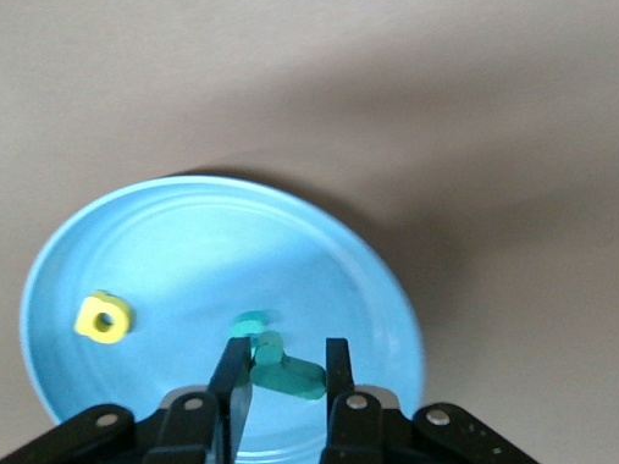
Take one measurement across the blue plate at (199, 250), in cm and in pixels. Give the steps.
Physical span ≈ 17.7 cm
Edge pixels: (24, 300), (401, 291)
Span in the image = sqrt((401 - 24)^2 + (300 - 291)^2) = 377 px
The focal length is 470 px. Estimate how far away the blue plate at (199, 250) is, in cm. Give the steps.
Depth = focal length * physical span / span in the image = 470 * 17.7 / 377 = 22.1 cm
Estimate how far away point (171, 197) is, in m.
0.22
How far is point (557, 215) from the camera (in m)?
0.22
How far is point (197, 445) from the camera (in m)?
0.10
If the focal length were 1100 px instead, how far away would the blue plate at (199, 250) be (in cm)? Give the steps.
Depth = focal length * physical span / span in the image = 1100 * 17.7 / 377 = 51.6 cm
